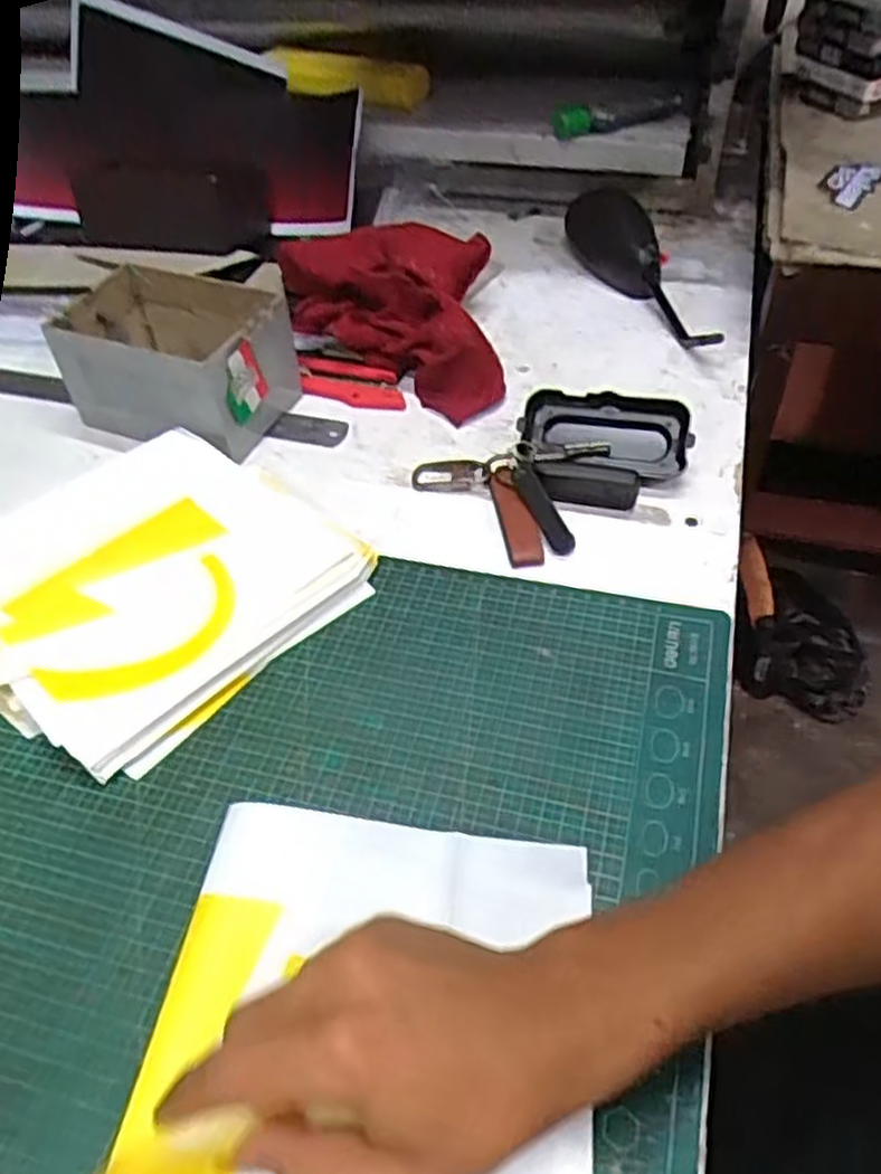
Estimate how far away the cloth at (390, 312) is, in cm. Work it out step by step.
Endpoints: (277, 255), (490, 255)
True span ≈ 16.6 cm
Span in pixels = 490 − 277 = 213 px
Focal length ≈ 830 px
Depth = focal length × true span / span in pixels = 830 × 16.6 / 213 = 64.7 cm
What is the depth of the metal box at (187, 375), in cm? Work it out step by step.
Endpoints: (46, 343), (295, 345)
True span ≈ 18.1 cm
Span in pixels = √((295 − 46)² + (345 − 343)²) = 249 px
Depth = focal length × true span / span in pixels = 830 × 18.1 / 249 = 60.3 cm
